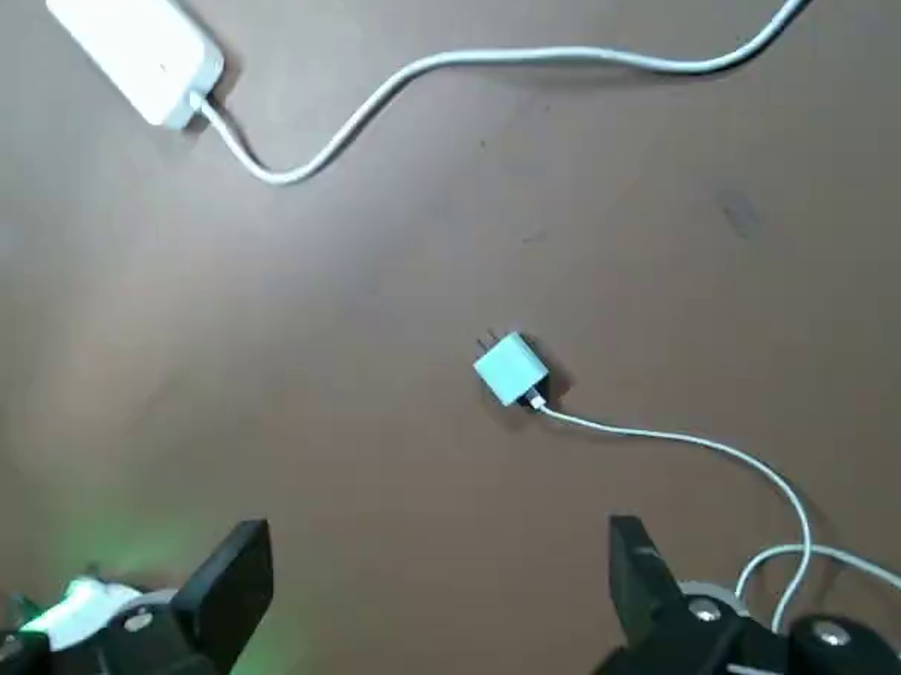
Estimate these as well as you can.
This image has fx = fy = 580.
The charger at (512,365) — how far ahead of the fingertips along the approach axis?
1. 11.4in 2. 5.2in 3. 24.8in
-> 1. 11.4in
Please say if the charger at (512,365) is on the left or right of the tool.
1. left 2. right
-> 2. right
